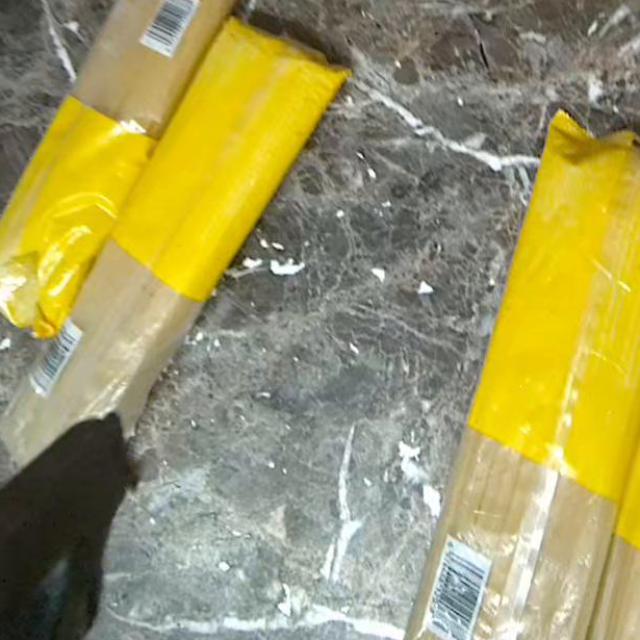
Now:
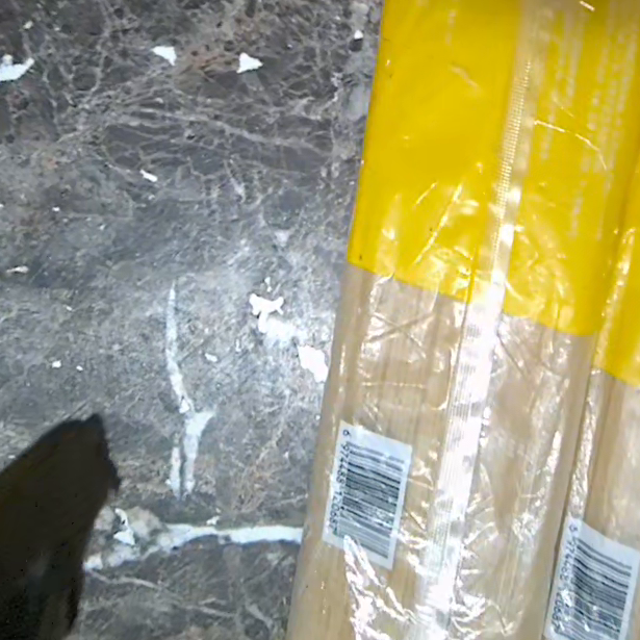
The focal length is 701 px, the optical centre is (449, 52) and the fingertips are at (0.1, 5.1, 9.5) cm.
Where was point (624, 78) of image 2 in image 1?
out of view
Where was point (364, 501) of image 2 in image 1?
[454, 598]
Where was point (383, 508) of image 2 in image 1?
[466, 606]
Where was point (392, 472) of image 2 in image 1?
[476, 579]
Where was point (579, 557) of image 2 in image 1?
out of view
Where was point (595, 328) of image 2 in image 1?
[618, 500]
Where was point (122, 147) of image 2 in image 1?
[342, 326]
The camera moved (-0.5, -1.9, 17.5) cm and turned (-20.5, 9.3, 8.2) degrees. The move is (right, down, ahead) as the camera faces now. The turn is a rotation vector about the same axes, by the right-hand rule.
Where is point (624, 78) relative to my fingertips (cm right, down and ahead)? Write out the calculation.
Same point in image 1: out of view, so can't triangulate
Depth ≈ 19.9 cm
Right of the camera = (x - centre x) · depth / focal length = (624 - 449) · 19.9 / 701 = 5.0 cm
Down from the camera = (y - centre y) · depth / focal length = (78 - 52) · 19.9 / 701 = 0.7 cm
From the fingertips = (right, down, depth) - fingertips = (5.0, 0.7, 19.9) - (0.1, 5.1, 9.5) = (4.9, -4.4, 10.4) cm
Would the fingertips close on that exact spot? no
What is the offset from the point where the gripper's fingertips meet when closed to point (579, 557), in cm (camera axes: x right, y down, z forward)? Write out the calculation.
Same point in image 1: out of view, so can't triangulate
Depth ≈ 22.2 cm
Right of the camera ≈ 4.1 cm
Down from the camera ≈ 14.9 cm
From the fingertips = (right, down, depth) - fingertips = (4.1, 14.9, 22.2) - (0.1, 5.1, 9.5) = (4.0, 9.8, 12.7) cm
Would the fingertips close on that exact spot? no
